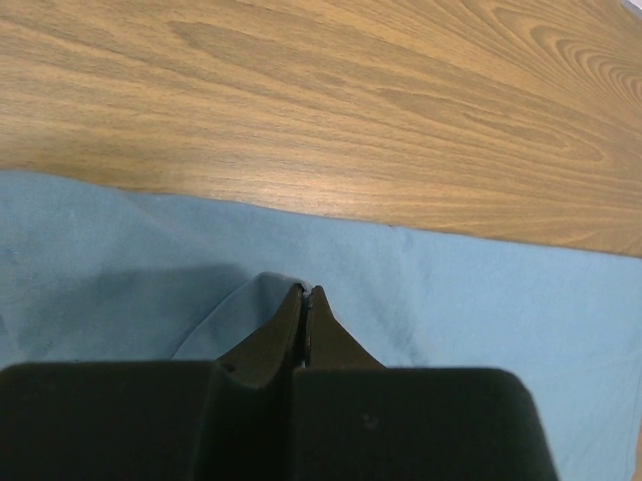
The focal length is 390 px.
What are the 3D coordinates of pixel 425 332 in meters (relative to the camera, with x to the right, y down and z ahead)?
(0.069, 0.059, 0.265)

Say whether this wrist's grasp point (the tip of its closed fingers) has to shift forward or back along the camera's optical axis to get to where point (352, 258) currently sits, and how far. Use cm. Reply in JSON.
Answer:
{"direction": "forward", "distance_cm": 7.5}

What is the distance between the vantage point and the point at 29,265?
0.468 ft

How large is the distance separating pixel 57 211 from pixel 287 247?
10.0 cm

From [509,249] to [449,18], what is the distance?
169 mm

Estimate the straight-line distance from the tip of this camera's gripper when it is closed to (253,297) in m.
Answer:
0.05

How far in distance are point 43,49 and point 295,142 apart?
4.24 inches

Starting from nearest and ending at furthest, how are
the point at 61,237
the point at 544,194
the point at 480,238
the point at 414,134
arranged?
the point at 61,237
the point at 414,134
the point at 480,238
the point at 544,194

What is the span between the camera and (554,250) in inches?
13.24

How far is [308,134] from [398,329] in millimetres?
132

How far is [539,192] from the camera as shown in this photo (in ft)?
1.05

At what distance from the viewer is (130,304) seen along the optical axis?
6.48 inches

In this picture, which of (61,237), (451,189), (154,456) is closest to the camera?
(154,456)

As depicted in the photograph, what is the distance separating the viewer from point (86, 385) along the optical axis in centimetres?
3.3

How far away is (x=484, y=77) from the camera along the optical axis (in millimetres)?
270

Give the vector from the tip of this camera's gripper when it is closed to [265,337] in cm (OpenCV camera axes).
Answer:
(-0.8, 0.3, -5.5)

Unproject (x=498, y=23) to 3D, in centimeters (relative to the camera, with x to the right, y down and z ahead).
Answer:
(12.2, -15.5, 27.1)

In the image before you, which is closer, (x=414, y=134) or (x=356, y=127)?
(x=356, y=127)

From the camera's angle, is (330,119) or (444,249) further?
(444,249)

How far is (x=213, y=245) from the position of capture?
0.598ft

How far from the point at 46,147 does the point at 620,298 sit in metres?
0.52

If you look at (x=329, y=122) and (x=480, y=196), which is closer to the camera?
(x=329, y=122)

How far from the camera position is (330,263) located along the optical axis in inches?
8.57

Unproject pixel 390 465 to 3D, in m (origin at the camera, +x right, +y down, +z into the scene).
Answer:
(0.005, 0.016, 0.029)

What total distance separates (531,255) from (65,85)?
323mm

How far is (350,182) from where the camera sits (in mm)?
222

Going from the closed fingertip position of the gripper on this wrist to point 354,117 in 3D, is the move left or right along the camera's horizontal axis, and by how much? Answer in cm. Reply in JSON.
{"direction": "right", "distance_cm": 2.4}
